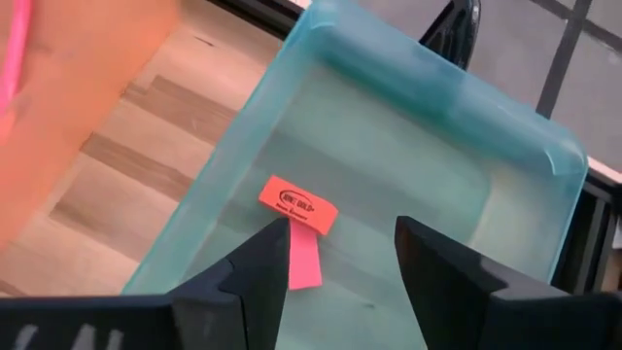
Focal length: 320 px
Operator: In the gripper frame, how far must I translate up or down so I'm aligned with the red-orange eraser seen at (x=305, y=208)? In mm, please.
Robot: Down by 37 millimetres.
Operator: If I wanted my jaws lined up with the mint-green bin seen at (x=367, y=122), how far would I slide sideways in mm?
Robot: Right by 27 millimetres.
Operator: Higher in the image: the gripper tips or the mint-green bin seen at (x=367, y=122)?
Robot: The mint-green bin seen at (x=367, y=122).
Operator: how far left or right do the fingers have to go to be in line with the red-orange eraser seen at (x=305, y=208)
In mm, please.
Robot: Left by 18 millimetres.
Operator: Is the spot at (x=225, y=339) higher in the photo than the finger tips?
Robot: No.
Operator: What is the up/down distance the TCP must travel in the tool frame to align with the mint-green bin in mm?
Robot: Up by 10 millimetres.
